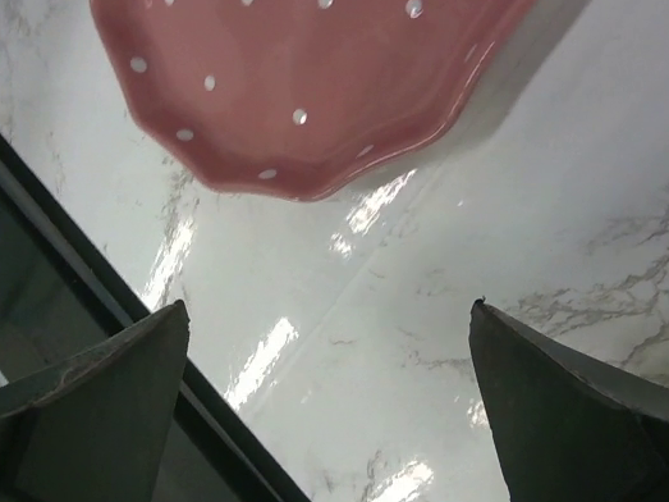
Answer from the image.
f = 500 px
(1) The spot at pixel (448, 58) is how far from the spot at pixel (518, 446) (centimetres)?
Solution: 11.7 centimetres
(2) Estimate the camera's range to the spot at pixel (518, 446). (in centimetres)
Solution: 11.2 centimetres
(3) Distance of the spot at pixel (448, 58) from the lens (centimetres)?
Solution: 16.1 centimetres
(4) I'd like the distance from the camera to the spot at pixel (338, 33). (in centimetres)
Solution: 18.0 centimetres
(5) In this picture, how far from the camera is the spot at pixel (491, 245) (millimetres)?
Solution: 176 millimetres
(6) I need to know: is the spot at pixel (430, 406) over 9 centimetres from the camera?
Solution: Yes
